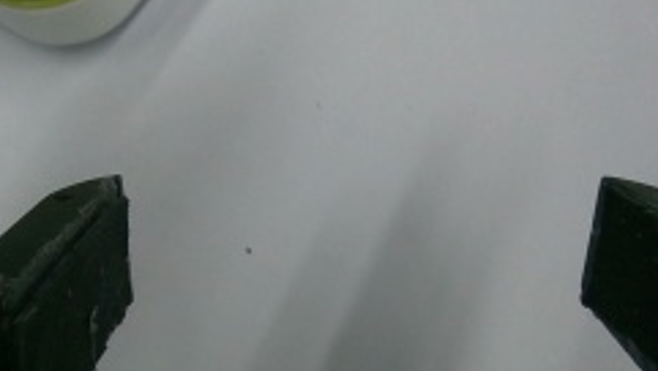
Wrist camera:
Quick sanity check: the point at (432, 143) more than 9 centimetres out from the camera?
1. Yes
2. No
1
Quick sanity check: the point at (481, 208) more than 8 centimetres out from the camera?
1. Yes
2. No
1
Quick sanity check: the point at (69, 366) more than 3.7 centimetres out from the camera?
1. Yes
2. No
1
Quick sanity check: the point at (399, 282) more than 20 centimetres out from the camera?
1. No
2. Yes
1
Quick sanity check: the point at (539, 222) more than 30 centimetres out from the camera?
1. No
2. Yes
1
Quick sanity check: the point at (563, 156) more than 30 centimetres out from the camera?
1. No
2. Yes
1
